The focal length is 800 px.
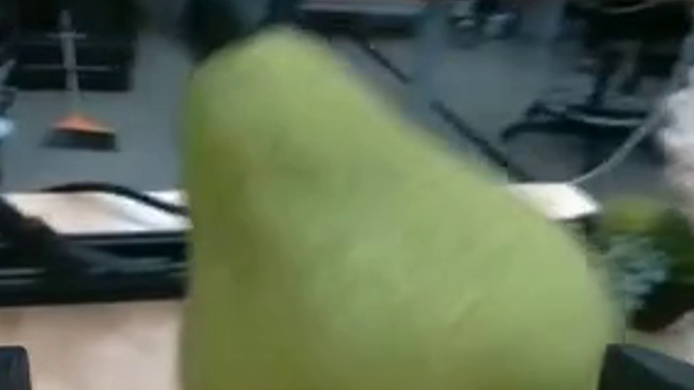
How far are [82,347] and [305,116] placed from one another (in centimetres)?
44.0

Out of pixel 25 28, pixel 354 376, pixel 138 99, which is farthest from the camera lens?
pixel 138 99

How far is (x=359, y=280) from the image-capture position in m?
0.111

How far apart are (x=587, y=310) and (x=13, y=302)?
1.652ft

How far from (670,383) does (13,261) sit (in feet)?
1.781

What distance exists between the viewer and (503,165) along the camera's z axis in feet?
10.172

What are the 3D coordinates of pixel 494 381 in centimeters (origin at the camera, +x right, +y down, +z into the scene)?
(1.9, 2.5, 10.8)

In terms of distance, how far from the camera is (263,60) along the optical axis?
132mm

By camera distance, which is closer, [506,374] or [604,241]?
[506,374]

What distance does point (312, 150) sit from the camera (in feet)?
0.393

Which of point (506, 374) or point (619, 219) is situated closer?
point (506, 374)

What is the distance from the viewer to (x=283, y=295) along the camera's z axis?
0.114 metres

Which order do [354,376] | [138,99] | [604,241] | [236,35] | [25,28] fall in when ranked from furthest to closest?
[138,99] > [604,241] > [25,28] > [236,35] > [354,376]

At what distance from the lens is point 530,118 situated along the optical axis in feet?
11.470

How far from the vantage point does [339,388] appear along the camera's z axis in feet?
0.354

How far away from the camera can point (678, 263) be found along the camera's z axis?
59.0 centimetres

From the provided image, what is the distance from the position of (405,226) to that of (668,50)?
3.443 metres

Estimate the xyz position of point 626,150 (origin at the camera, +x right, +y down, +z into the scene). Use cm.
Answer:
(103.8, -16.0, 317.2)

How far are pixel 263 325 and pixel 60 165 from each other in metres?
2.621

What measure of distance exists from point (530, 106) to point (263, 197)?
3527mm

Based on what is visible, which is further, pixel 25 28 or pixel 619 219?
pixel 619 219

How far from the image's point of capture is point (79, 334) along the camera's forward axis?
0.522m

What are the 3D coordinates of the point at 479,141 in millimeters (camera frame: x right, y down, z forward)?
(517, -211, 3307)
